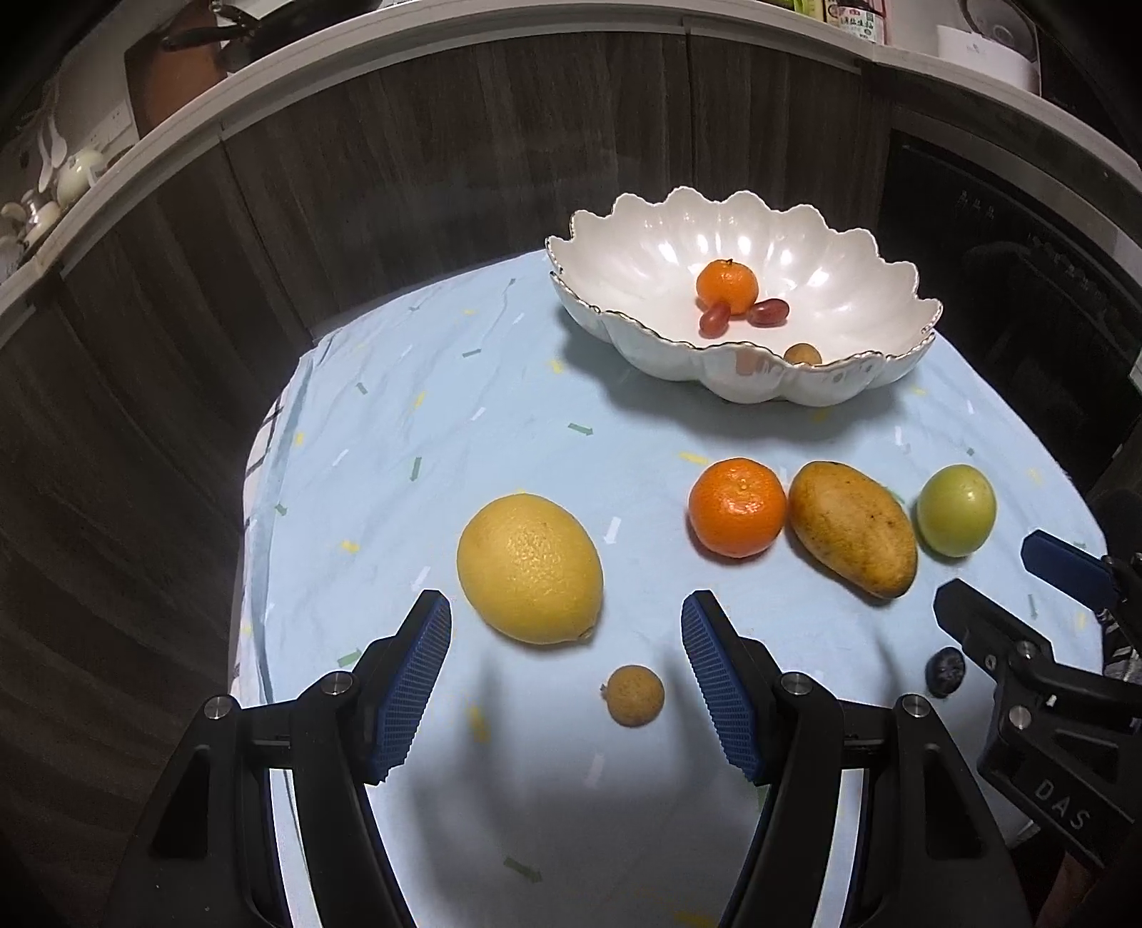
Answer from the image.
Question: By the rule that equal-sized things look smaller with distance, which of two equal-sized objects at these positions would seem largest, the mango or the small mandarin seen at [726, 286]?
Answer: the mango

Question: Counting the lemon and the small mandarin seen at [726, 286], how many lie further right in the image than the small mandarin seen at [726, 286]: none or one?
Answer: none

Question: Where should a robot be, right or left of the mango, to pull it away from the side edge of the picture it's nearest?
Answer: left

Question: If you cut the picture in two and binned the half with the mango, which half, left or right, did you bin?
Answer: right

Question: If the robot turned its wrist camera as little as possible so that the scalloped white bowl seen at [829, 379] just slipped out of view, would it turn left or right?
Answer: left

